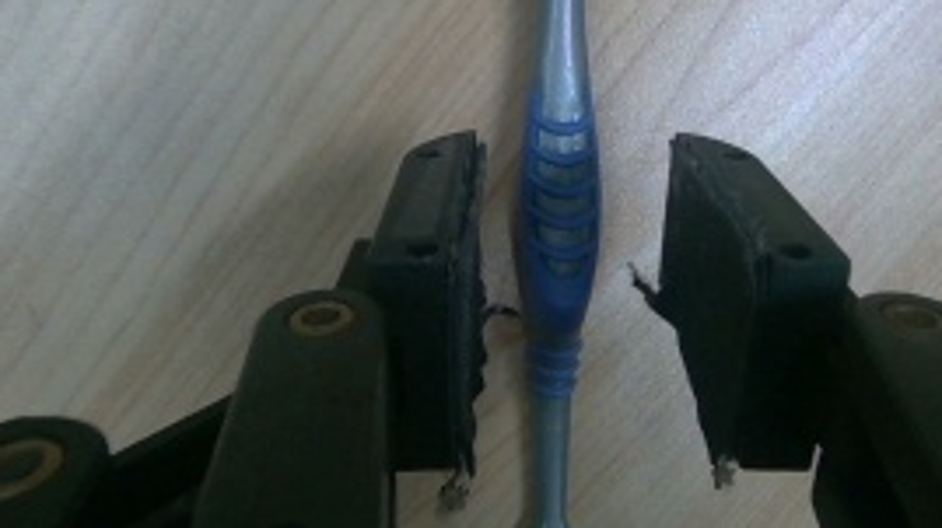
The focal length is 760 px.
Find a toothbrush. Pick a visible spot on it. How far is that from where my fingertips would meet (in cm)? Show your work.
Where the fingertips would meet: pixel (572, 188), depth ≈ 11.2 cm
Toothbrush: pixel (558, 190), depth ≈ 11.0 cm
Forward = object depth - fingertip depth = 11.0 - 11.2 = -0.2 cm
Right of the fingertips ≈ -0.2 cm
Down from the fingertips ≈ 0.0 cm
Distance = √(forward² + right² + down²) = √((-0.2)² + (-0.2)² + 0.0²) = 0.3 cm
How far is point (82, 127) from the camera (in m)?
0.121
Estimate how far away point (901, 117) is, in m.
0.132
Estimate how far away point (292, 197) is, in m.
0.125
